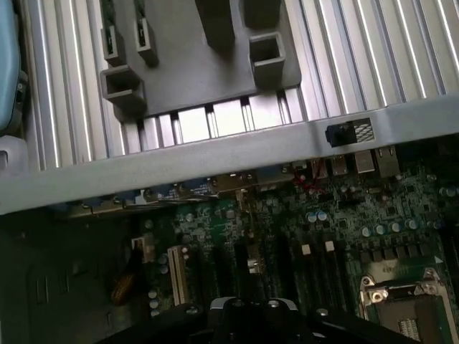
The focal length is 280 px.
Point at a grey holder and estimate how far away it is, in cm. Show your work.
Pixel: (267, 46)
Edges: (267, 34), (267, 88)
Apparent size = 88 - 34 = 54 px
Physical size ≈ 5.4 cm
Depth = focal length · physical size / apparent size = 280 · 5.4 / 54 = 28.0 cm
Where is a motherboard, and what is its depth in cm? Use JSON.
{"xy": [346, 236], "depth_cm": 25.8}
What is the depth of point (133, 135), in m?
0.308
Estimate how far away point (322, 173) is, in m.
0.252
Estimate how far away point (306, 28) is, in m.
0.308
